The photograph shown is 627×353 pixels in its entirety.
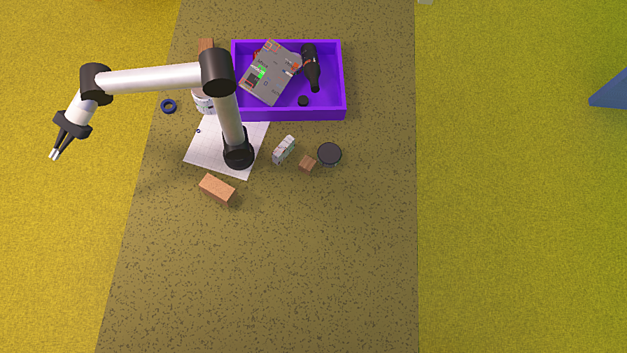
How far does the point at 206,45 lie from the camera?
5.140 feet

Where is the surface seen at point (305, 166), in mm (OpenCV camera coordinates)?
(-27, -34, 1435)

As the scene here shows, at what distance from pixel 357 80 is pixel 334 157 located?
35.3cm

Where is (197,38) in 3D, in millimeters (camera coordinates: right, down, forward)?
(-445, -531, 1653)

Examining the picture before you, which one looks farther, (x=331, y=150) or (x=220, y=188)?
(x=331, y=150)

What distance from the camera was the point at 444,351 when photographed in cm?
201.9

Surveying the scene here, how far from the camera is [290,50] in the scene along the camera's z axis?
5.333 ft

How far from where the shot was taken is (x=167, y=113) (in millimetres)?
1516

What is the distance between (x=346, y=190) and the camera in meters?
1.460

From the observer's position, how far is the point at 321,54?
65.21 inches

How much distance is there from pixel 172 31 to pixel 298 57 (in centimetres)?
140.0

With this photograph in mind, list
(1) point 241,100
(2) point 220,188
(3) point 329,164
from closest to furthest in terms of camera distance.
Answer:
(2) point 220,188
(3) point 329,164
(1) point 241,100

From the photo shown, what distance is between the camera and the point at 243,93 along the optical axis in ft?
5.156

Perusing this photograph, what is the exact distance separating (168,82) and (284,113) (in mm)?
511

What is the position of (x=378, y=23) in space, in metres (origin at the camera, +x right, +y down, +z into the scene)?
(0.264, -0.616, 1.736)

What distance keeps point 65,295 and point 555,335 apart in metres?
2.338

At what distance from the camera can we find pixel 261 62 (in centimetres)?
149.6

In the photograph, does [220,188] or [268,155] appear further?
[268,155]

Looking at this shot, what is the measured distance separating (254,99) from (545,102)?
190.1cm

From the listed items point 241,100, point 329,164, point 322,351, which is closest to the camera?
point 322,351

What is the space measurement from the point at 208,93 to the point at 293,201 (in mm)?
531

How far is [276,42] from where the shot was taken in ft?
4.985
